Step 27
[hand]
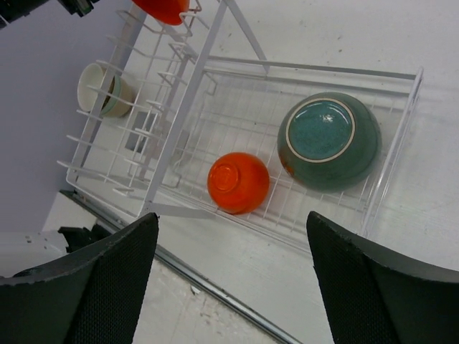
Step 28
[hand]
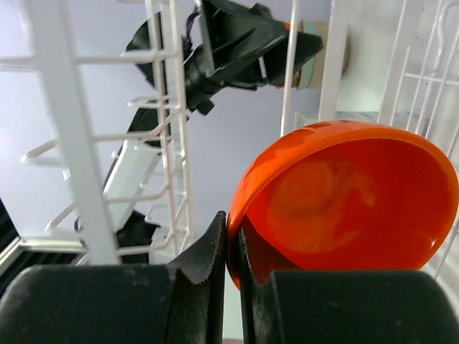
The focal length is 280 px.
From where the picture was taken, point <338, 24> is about 0.221 meters away.
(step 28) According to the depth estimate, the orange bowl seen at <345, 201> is 0.176 meters from the camera.
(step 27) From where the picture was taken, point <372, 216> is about 0.426 meters away.
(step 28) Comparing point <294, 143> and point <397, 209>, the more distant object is point <397, 209>.
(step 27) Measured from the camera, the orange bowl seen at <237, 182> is 0.437 meters away.
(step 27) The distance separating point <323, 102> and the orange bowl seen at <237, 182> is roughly 0.168 meters.
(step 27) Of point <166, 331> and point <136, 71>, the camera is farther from point <136, 71>.
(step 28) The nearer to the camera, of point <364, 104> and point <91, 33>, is point <364, 104>.
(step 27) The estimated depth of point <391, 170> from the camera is 0.426 meters.
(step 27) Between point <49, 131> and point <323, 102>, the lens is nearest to point <323, 102>.
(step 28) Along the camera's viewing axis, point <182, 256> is 0.085 meters out.
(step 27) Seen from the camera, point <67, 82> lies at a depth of 0.695 meters.
